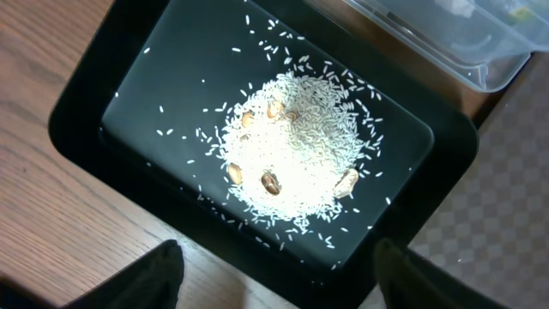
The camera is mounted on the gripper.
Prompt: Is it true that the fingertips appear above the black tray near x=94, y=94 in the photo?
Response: no

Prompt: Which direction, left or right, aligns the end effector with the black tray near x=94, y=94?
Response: left

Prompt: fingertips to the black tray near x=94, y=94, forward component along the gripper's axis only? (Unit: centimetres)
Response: 14.6

